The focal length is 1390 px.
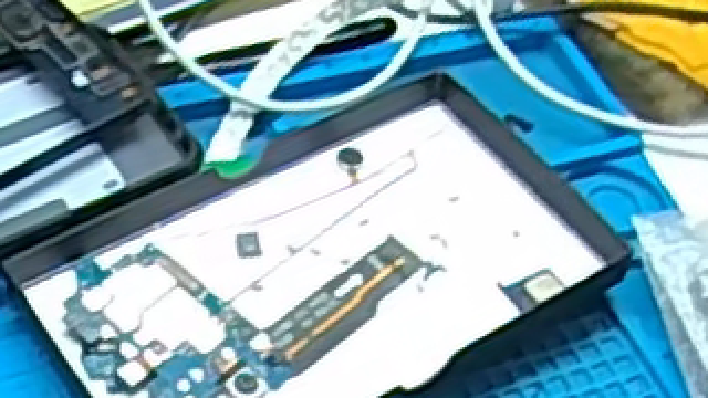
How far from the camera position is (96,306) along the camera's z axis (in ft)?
1.40

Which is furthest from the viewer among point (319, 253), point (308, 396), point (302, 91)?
point (302, 91)

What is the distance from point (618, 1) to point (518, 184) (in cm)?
10.3

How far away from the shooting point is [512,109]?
53.8 centimetres

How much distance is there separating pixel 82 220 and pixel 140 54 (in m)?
0.08

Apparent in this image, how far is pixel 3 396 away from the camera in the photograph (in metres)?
0.41

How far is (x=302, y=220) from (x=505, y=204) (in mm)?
73

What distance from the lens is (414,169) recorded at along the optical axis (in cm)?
49.6

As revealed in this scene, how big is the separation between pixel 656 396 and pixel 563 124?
0.408 feet

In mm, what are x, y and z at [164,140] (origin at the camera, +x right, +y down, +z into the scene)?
(-66, -20, 477)

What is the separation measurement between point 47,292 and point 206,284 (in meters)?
0.05

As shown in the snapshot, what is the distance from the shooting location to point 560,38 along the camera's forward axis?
1.836ft

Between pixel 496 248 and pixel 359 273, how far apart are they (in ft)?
0.16

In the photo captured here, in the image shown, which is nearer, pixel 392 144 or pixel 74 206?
pixel 74 206

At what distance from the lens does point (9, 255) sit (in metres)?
0.44

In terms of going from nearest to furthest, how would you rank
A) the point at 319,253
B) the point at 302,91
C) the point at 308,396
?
1. the point at 308,396
2. the point at 319,253
3. the point at 302,91

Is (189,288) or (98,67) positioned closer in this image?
(189,288)

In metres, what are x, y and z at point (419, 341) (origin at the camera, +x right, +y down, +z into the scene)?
(0.020, 0.044, 0.432)

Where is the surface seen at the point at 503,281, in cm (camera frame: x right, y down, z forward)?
(4.9, 2.7, 46.2)

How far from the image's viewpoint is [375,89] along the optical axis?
512mm

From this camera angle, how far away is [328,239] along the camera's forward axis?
467 mm

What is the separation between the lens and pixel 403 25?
0.55 metres
